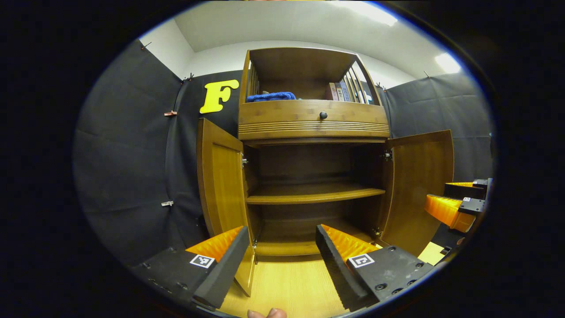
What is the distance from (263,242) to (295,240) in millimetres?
156

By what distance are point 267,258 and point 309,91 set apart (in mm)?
1142

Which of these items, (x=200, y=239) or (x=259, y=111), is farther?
(x=200, y=239)

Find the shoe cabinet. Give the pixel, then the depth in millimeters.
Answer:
(314, 128), 448 millimeters

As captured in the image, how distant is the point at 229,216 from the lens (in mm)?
270

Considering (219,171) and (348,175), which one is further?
(348,175)

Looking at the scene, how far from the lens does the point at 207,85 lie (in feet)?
2.896

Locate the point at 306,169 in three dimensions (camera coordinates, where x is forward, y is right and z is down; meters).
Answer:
(0.797, 0.143, 0.056)

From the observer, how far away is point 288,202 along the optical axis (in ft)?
1.482

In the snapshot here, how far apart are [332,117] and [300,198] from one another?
338 millimetres

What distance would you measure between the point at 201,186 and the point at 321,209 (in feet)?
2.577

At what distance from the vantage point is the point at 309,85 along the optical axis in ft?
2.761

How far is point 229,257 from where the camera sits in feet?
0.260

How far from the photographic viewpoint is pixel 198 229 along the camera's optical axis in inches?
33.08

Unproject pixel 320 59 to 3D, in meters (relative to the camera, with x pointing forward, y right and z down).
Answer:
(0.583, 0.220, -0.655)

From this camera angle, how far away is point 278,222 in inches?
31.59

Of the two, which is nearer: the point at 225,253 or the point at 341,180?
the point at 225,253

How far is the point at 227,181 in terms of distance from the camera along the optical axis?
29.5 centimetres
